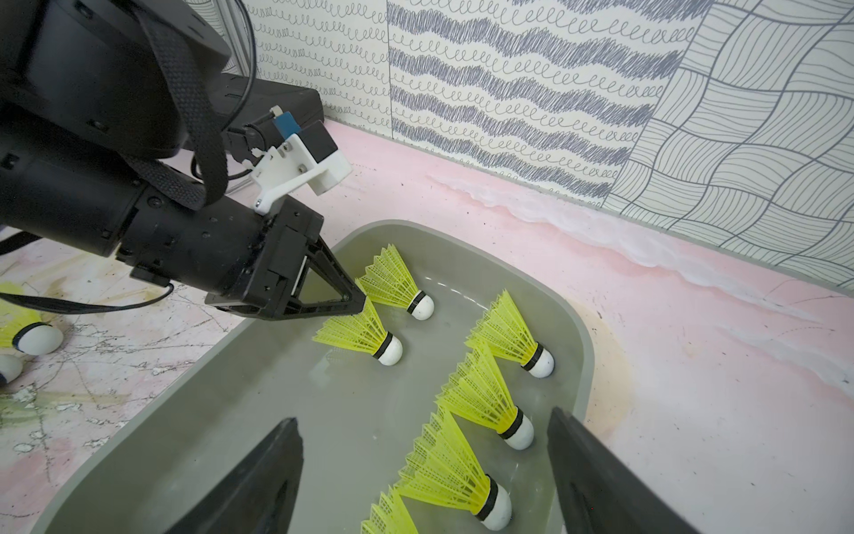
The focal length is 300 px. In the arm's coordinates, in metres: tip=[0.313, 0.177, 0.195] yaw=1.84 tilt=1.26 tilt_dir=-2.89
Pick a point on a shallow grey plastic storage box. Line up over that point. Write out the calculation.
Shallow grey plastic storage box: at (268, 375)
Going straight down, the gripper lands at: (412, 518)
Offset right in the picture ≈ -0.138 m
Offset up in the picture ≈ 0.095 m
Picture right, in the arm's axes = (cos(yaw), sin(yaw)) = (cos(1.84), sin(1.84)) = (-0.266, 0.964)
Picture up, in the arm's axes = (-sin(yaw), cos(yaw)) = (-0.964, -0.266)
Move = offset right * picture right + offset up * picture up = -0.138 * (-0.266, 0.964) + 0.095 * (-0.964, -0.266) = (-0.055, -0.158) m
Goal = tip + move = (0.313, 0.177) + (-0.055, -0.158) = (0.258, 0.019) m
Length of the move = sqrt((-0.055)^2 + (-0.158)^2) = 0.167 m
Lined up before the move (within 0.02 m)? 0.167 >= 0.02, so no
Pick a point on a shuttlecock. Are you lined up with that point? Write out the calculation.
Shuttlecock: at (387, 281)
Going straight down, the gripper lands at: (412, 518)
Offset right in the picture ≈ -0.032 m
Offset up in the picture ≈ 0.172 m
Picture right, in the arm's axes = (cos(yaw), sin(yaw)) = (cos(1.84), sin(1.84)) = (-0.266, 0.964)
Picture up, in the arm's axes = (-sin(yaw), cos(yaw)) = (-0.964, -0.266)
Move = offset right * picture right + offset up * picture up = -0.032 * (-0.266, 0.964) + 0.172 * (-0.964, -0.266) = (-0.157, -0.077) m
Goal = tip + move = (0.313, 0.177) + (-0.157, -0.077) = (0.156, 0.100) m
Length of the move = sqrt((-0.157)^2 + (-0.077)^2) = 0.175 m
Lined up (within 0.02 m)? 0.175 >= 0.02, so no
